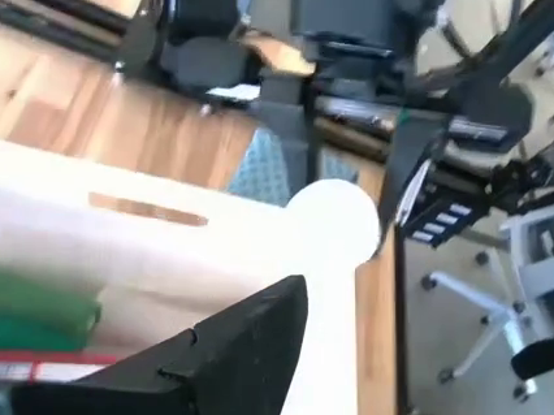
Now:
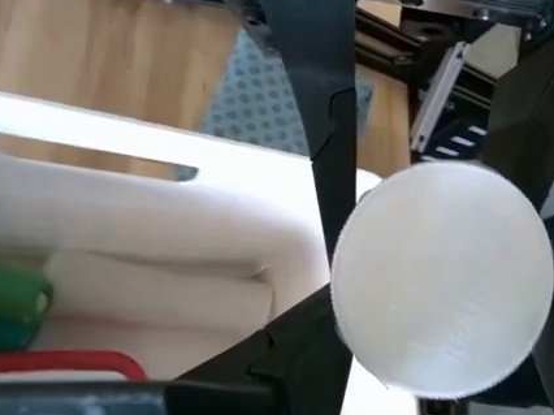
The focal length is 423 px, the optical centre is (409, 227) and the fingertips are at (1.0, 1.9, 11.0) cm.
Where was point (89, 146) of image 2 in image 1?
[144, 200]
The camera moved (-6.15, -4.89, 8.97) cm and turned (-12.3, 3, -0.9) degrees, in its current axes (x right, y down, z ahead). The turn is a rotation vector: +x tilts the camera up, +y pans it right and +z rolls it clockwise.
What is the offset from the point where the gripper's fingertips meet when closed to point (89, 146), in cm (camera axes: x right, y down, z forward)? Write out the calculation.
Same point in image 1: (144, 200)
Lens distortion: small
With the camera's turn undone = (144, 200) rotated by (12.3, -3, 0.9) degrees = (102, 99)
Disparity in y = 99 − 146 = -47 px
Pixels from centre = 99 − 227 = -128 px
Depth = (focal length × move down − pixels from centre × move ahead) ÷ disparity = (423 × (-4.89) − (-128) × 8.97) ÷ (-47) = (-2068.47 − (-1148.16)) ÷ (-47) = -920.31 ÷ (-47) = 19.6 cm
Right of the camera ≈ -15.1 cm
Down from the camera ≈ -3.8 cm
From the fingertips = (right, down, depth) − fingertips = (-15.1, -3.8, 19.6) − (1.0, 1.9, 11.0) = (-16.1, -5.7, 8.6) cm
Between the fingers? no
